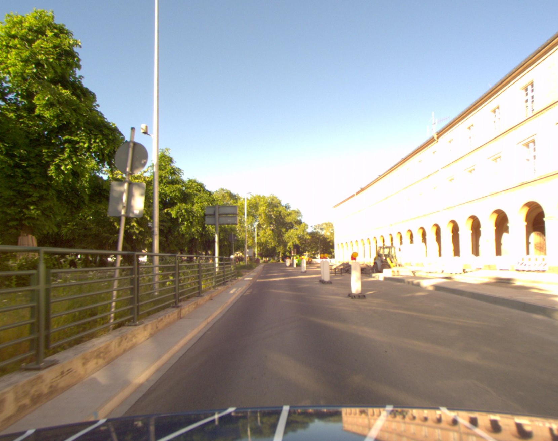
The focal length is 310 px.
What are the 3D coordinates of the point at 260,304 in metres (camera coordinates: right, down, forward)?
(-0.63, 2.81, 9.96)

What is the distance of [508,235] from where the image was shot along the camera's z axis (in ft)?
85.0

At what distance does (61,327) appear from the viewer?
3.43 metres

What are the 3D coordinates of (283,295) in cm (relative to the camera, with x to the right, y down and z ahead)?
(16, 302, 1194)

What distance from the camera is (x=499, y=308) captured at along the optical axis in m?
7.64

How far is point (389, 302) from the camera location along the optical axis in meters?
9.20

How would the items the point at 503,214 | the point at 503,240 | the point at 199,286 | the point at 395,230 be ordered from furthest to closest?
1. the point at 395,230
2. the point at 503,240
3. the point at 503,214
4. the point at 199,286

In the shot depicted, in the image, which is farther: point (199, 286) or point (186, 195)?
point (186, 195)

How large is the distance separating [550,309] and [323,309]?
538 cm

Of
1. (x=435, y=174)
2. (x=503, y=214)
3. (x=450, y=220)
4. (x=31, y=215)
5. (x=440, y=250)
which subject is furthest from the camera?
(x=440, y=250)

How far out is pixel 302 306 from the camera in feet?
30.3

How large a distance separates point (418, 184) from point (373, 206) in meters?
15.4

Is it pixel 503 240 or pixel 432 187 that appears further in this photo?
pixel 432 187

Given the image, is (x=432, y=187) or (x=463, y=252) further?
(x=432, y=187)

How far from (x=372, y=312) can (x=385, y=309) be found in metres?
0.62

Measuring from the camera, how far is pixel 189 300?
8041mm

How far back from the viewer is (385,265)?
22.8m

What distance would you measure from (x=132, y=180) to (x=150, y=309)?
3.10 m

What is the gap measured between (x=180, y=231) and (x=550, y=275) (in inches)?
1003

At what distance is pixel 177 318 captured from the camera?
21.5 ft

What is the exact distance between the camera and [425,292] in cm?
1124

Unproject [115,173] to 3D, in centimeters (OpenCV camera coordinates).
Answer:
(-274, -76, 531)

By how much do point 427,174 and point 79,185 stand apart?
3230cm
